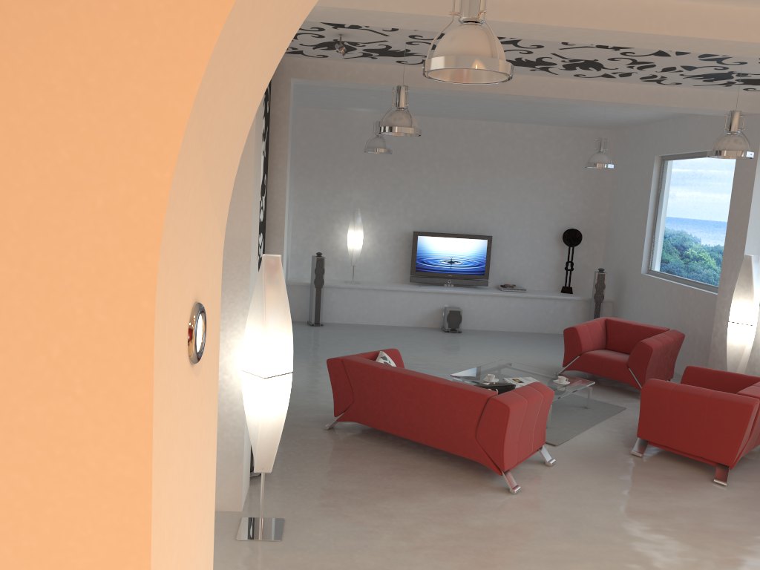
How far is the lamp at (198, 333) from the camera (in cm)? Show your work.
Edge pixels: (198, 302), (195, 363)
True span ≈ 10.3 cm
Apparent span = √((198 − 195)² + (363 − 302)²) = 61 px
Focal length ≈ 660 px
Depth = focal length × true span / apparent span = 660 × 10.3 / 61 = 111.4 cm
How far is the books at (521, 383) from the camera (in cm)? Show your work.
Edge pixels: (507, 382), (539, 381)
True span ≈ 33.9 cm
Apparent span = √((539 − 507)² + (382 − 381)²) = 32 px
Depth = focal length × true span / apparent span = 660 × 33.9 / 32 = 699.2 cm
